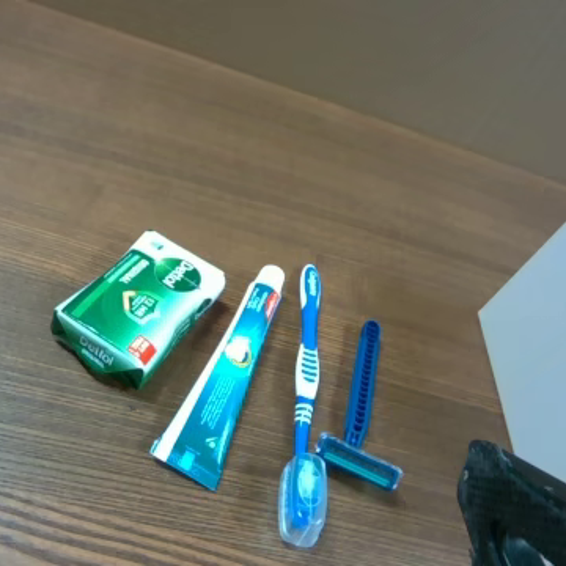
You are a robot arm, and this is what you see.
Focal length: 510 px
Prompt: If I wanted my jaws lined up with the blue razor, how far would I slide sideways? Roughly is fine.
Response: 77 millimeters to the right

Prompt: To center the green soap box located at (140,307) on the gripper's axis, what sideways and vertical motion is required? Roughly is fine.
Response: 39 millimeters to the left, 52 millimeters down

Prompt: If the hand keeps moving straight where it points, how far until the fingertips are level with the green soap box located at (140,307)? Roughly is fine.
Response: approximately 157 millimeters

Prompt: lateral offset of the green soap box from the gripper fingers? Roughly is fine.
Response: 39 millimeters to the left

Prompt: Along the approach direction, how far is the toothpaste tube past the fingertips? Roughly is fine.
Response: approximately 144 millimeters

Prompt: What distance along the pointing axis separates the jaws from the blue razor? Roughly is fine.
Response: approximately 148 millimeters

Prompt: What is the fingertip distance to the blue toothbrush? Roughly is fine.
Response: approximately 185 millimeters

